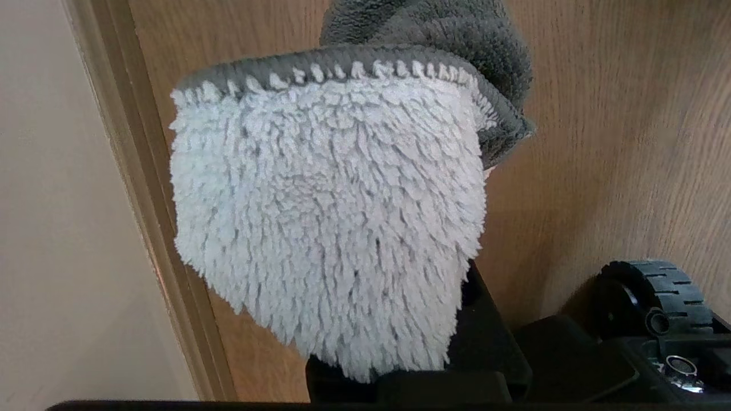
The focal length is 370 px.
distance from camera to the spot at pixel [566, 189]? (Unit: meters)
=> 0.460 meters
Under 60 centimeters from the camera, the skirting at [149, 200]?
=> Yes
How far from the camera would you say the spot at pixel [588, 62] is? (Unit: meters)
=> 0.408 meters
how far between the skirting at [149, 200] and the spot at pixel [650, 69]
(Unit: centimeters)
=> 60.5 centimeters
